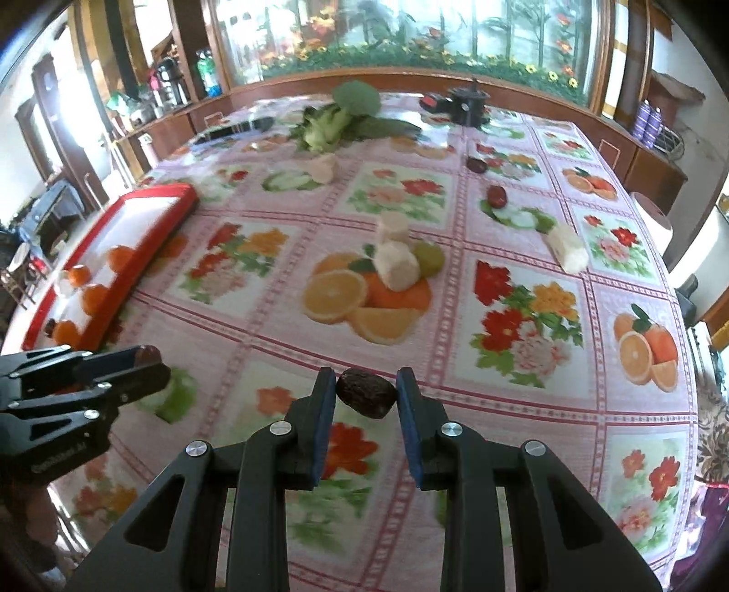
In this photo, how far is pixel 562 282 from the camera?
185 millimetres

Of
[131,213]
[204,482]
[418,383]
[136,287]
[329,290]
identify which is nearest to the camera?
[204,482]

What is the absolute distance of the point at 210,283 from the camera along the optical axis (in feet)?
0.695

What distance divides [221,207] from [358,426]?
0.275 meters

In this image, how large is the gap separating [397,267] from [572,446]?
6.42 inches

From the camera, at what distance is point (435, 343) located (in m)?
0.169

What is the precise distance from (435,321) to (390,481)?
0.336 feet

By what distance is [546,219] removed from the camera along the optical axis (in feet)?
0.754

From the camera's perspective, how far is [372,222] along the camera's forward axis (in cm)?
23.6

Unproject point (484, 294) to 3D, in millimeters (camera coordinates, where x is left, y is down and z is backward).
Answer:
(-87, -7, -186)

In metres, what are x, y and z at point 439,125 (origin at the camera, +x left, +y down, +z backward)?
(-0.126, -0.291, -0.377)

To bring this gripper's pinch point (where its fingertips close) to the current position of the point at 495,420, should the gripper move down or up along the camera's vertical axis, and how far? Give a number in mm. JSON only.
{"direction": "down", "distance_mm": 30}

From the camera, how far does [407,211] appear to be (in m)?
0.242

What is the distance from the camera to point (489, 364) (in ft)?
0.516

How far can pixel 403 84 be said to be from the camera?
90.9 cm

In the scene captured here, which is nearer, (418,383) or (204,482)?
(204,482)

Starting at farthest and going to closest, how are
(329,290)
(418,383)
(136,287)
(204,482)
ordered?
(136,287) → (329,290) → (418,383) → (204,482)

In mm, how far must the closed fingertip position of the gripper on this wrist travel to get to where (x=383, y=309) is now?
67

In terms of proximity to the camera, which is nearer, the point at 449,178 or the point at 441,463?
the point at 441,463

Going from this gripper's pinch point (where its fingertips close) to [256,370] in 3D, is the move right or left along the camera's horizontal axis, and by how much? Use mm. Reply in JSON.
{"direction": "left", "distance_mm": 68}

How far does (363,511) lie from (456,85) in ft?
4.297

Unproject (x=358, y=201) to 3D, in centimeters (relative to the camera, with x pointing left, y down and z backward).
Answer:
(0.4, -9.8, -25.5)

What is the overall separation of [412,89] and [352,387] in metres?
1.259

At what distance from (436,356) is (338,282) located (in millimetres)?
87

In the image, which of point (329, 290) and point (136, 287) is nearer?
point (329, 290)

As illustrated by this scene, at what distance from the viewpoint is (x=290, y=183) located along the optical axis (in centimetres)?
28.7

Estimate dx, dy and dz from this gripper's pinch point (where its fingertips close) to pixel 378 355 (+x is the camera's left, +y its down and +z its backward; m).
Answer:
(-0.009, -0.005, -0.038)
